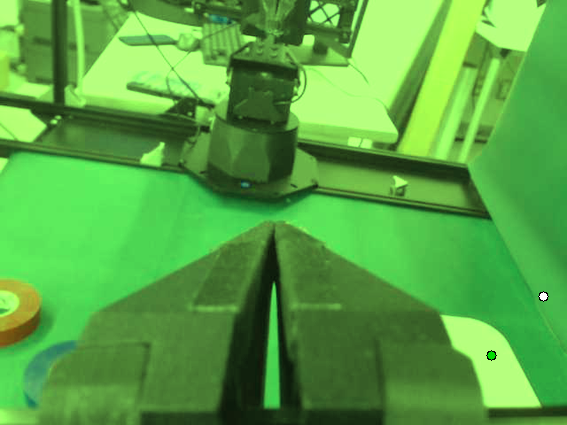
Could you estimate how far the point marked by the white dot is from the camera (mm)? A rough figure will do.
656

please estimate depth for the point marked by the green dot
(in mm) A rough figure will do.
541

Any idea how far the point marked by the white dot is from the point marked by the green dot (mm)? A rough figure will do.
159

